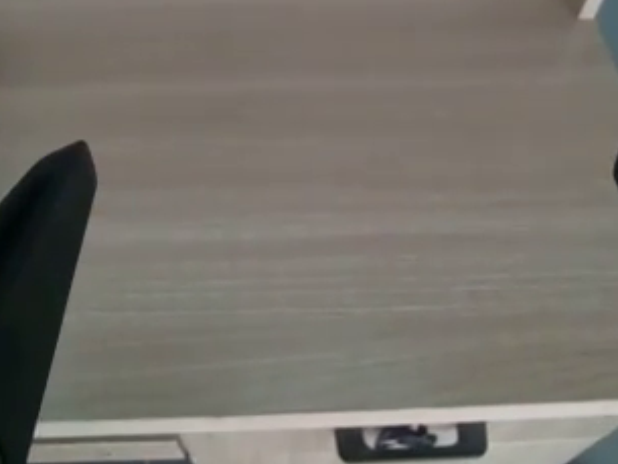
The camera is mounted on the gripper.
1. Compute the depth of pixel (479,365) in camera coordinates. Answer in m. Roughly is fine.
0.41
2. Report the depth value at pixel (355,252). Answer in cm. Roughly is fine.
44
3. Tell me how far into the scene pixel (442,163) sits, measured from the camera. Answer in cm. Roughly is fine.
49
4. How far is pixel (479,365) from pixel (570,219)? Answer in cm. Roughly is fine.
13
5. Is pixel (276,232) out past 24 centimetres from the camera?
Yes
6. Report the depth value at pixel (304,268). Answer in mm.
435
